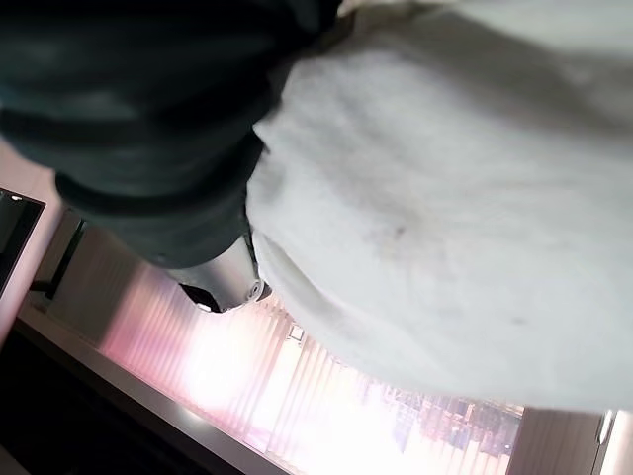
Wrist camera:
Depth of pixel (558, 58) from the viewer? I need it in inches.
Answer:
approximately 2.0 inches
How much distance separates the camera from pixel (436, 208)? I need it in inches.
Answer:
approximately 2.4 inches
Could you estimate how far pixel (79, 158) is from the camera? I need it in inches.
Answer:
approximately 2.4 inches
